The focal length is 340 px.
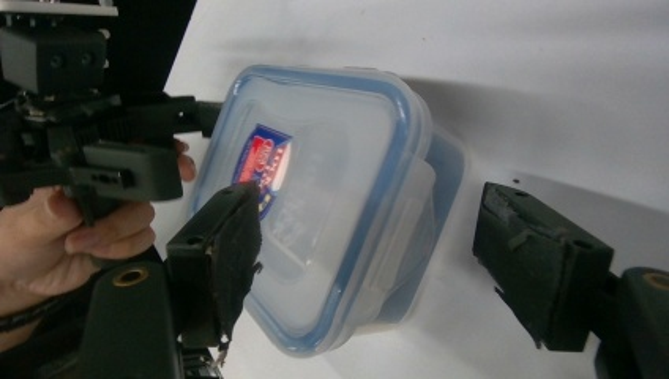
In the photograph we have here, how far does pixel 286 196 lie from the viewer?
0.123 metres

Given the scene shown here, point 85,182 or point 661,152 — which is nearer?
point 661,152

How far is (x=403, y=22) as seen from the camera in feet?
0.565

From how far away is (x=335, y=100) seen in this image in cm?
11.7

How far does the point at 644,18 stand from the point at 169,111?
22.8 cm

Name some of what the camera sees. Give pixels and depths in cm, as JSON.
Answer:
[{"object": "container", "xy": [332, 196], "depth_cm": 10.7}]

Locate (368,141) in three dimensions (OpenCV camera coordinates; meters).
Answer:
(0.010, -0.015, 0.102)

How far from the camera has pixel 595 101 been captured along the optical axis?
0.106 m

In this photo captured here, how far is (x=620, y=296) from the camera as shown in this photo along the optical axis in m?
0.061

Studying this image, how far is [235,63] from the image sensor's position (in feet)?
1.015

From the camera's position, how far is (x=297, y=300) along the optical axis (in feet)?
0.358

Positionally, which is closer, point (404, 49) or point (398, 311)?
point (398, 311)

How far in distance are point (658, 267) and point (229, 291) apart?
0.108m

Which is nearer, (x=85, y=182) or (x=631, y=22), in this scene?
(x=631, y=22)

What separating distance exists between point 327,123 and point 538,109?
0.073 m

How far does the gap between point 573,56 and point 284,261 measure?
0.119 metres

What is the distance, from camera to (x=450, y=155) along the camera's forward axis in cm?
13.6

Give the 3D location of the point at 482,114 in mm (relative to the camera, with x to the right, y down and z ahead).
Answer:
(57, -29, 132)
